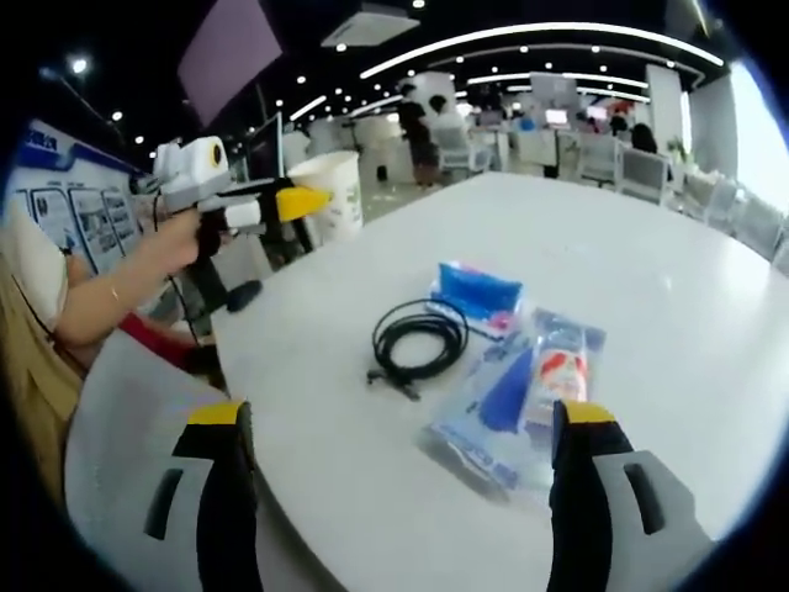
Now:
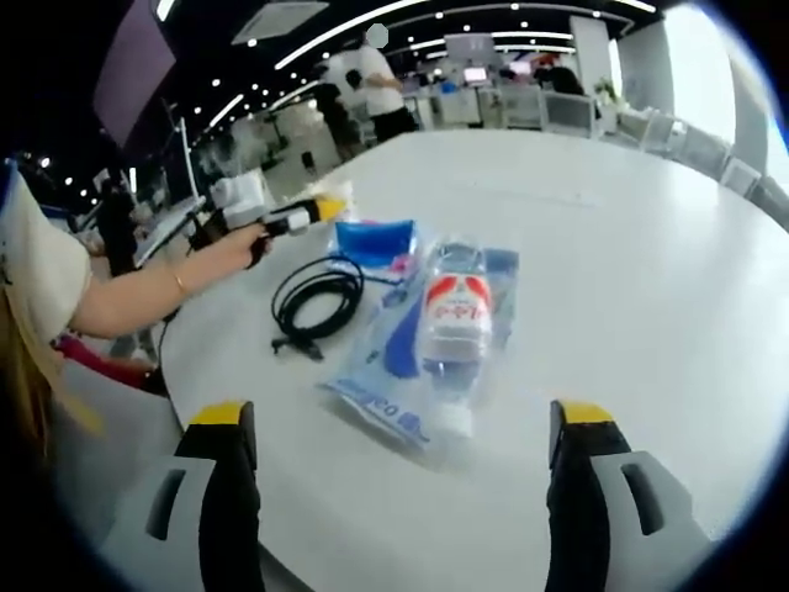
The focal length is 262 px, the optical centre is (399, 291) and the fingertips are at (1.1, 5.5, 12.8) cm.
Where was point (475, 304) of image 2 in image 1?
[579, 382]
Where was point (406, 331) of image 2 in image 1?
[504, 388]
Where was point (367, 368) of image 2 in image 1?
[467, 417]
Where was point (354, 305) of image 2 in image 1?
[456, 353]
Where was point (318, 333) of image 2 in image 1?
[418, 374]
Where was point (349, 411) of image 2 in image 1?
[449, 456]
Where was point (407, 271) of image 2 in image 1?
[507, 330]
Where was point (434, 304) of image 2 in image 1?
[547, 377]
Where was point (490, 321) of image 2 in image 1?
[585, 396]
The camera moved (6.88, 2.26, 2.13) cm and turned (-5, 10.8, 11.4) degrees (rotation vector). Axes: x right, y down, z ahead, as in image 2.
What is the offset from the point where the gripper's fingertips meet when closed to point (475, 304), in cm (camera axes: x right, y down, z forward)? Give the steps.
Match in image 1: (579, 382)
Lens distortion: too large to triangulate
Depth by eye: about 17.2 cm
Right of the camera = (x - centre x) * depth / focal length = (475 - 399) * 17.2 / 262 = 5.0 cm
Down from the camera = (y - centre y) * depth / focal length = (304 - 291) * 17.2 / 262 = 0.9 cm
Offset = (right, down, depth) - fingertips = (5.0, 0.9, 17.2) - (1.1, 5.5, 12.8) = (3.9, -4.6, 4.4) cm
Would the fingertips close on that exact spot? no
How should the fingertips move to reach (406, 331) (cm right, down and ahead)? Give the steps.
Match in image 1: (504, 388)
Lens distortion: too large to triangulate
Depth by eye: about 23.7 cm
Right of the camera = (x - centre x) * depth / focal length = (406 - 399) * 23.7 / 262 = 0.6 cm
Down from the camera = (y - centre y) * depth / focal length = (331 - 291) * 23.7 / 262 = 3.6 cm
Offset = (right, down, depth) - fingertips = (0.6, 3.6, 23.7) - (1.1, 5.5, 12.8) = (-0.5, -1.9, 10.9) cm
Would the fingertips close on that exact spot? no
